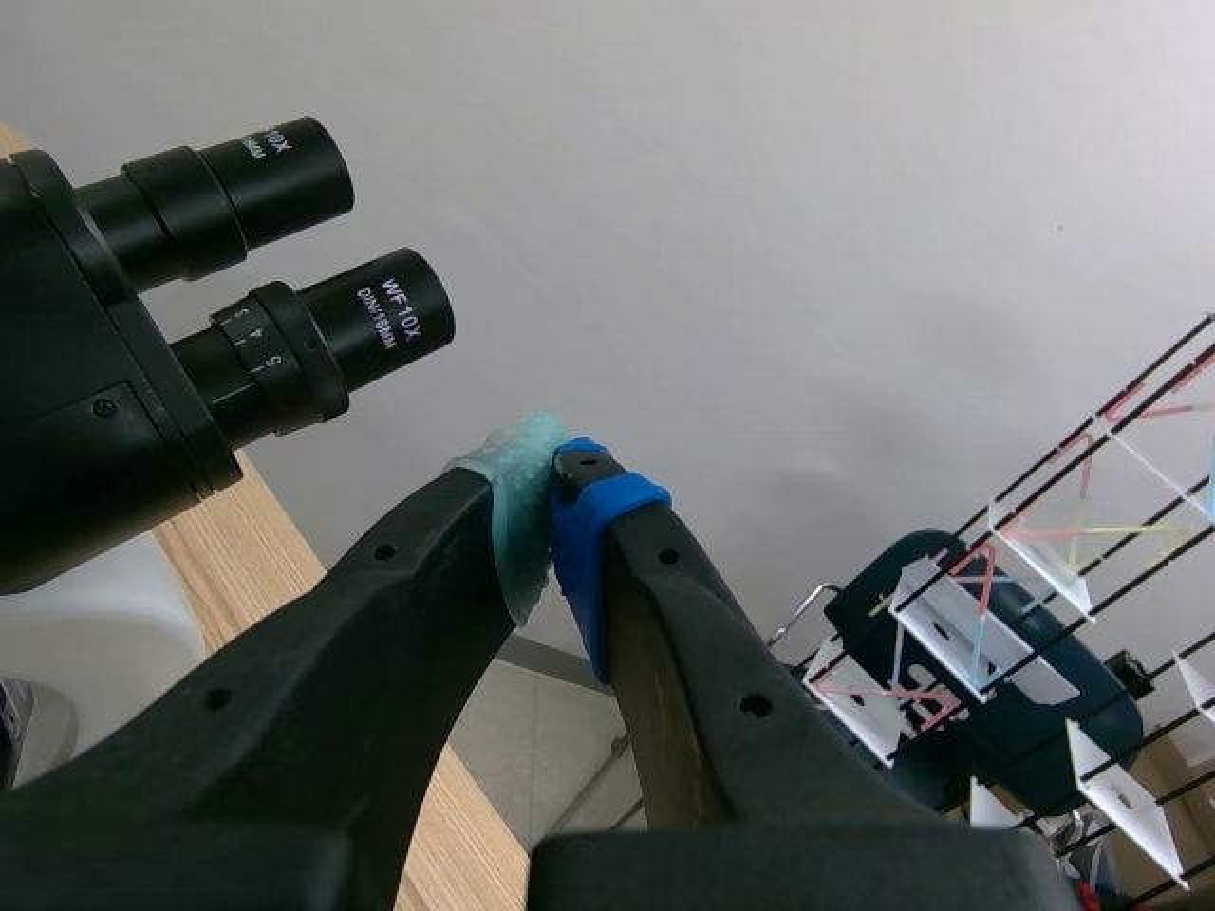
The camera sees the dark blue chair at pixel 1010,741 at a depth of 98.4 centimetres.
